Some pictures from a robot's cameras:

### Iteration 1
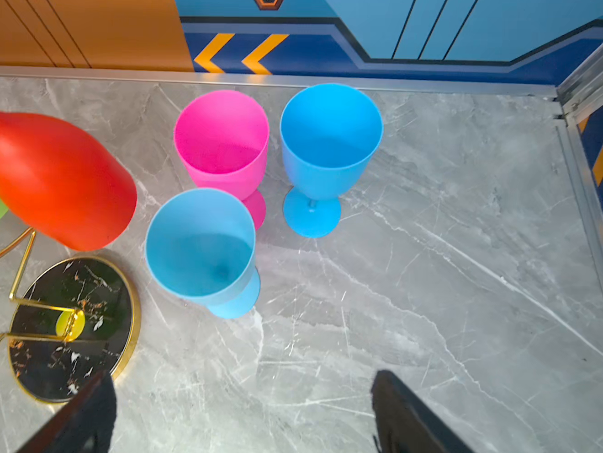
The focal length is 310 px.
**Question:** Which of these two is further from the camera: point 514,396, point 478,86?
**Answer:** point 478,86

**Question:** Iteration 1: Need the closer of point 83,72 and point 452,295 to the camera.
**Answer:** point 452,295


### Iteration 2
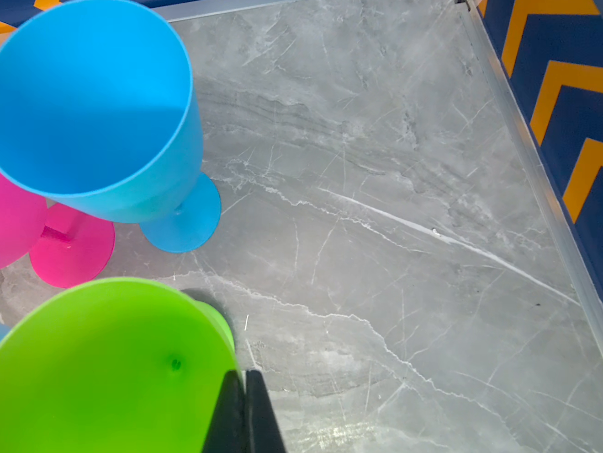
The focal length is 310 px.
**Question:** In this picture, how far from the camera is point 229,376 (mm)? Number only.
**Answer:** 88


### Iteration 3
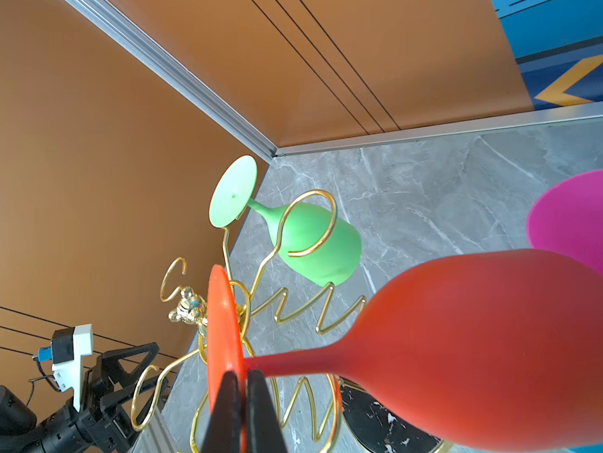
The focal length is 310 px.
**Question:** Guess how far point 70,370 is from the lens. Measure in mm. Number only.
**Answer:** 349

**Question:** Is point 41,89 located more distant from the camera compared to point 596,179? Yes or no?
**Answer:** Yes

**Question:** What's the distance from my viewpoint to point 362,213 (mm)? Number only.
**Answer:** 599

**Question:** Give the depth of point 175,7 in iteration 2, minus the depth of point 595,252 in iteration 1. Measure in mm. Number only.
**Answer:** -121


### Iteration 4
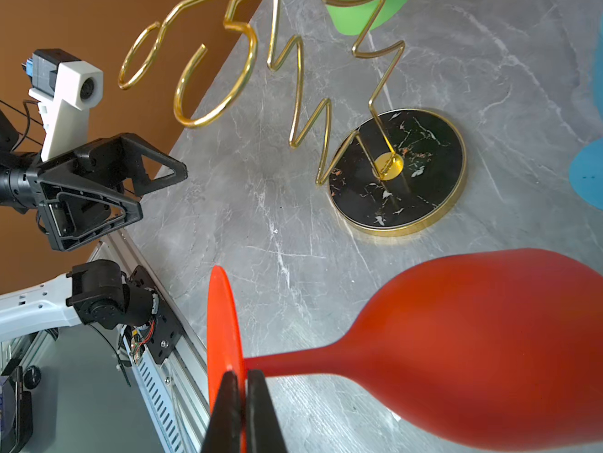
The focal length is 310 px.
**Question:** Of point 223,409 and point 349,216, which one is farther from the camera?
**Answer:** point 349,216

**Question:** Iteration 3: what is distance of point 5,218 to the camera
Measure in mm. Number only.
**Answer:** 529

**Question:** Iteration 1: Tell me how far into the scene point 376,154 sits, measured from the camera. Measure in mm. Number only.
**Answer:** 452


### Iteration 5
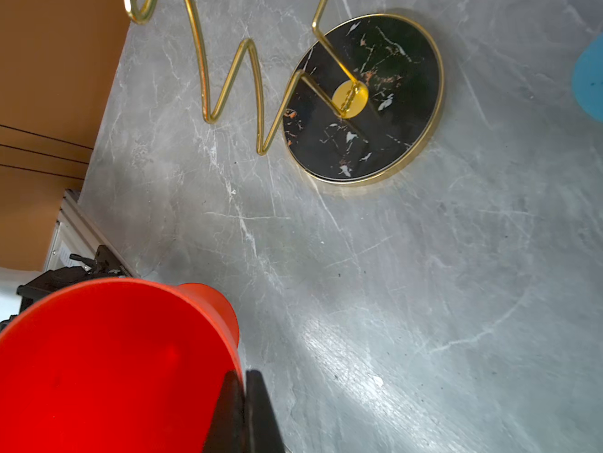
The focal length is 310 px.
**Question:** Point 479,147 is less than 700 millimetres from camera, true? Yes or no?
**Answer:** Yes

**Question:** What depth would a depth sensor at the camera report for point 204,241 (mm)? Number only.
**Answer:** 414

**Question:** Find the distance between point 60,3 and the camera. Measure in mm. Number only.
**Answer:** 471

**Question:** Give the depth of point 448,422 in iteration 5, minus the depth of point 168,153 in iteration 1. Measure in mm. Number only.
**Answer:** -145

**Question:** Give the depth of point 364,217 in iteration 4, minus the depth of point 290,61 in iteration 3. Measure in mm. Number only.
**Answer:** -189

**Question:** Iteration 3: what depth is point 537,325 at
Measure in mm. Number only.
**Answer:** 133

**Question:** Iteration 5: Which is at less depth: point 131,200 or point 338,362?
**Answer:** point 338,362

